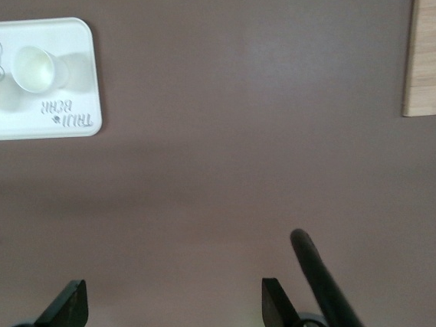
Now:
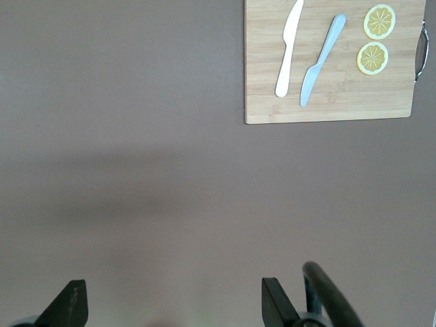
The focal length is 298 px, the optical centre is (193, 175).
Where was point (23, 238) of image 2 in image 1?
[171, 235]
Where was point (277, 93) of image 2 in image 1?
out of view
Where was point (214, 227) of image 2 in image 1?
[362, 222]
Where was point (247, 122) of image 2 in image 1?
[407, 114]
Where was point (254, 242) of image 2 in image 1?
[403, 236]
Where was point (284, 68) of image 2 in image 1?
out of view
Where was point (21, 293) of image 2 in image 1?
[166, 288]
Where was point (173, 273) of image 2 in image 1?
hidden
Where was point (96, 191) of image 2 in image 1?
[246, 188]
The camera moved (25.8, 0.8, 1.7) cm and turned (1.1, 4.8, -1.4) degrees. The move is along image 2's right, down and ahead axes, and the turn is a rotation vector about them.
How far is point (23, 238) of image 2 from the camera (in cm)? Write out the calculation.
Same point in image 1: (171, 235)
Lens distortion: small
Without the rotation = (171, 235) rotated by (-1.1, -4.8, 1.4) degrees = (144, 241)
Shift in x = 144 - 23 = 121 px
Pixels from centre = 144 - 193 = -49 px
Depth = (focal length × move right - pixels from centre × move ahead) / shift = (298 × 25.8 - (-49) × 1.7) / 121 = (7688.4 - (-83.3)) / 121 = 7771.7 / 121 = 64.2 cm
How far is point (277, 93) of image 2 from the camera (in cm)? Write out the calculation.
Same point in image 1: out of view, so can't triangulate
Depth by eye ≈ 56.2 cm
